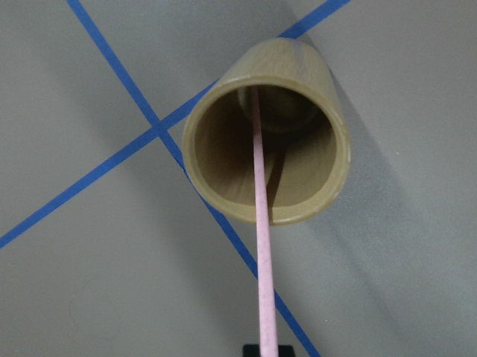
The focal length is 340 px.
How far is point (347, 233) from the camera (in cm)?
31.2
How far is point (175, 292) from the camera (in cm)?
36.5
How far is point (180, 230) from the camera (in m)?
0.343
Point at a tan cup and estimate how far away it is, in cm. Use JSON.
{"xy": [305, 130], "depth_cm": 26.8}
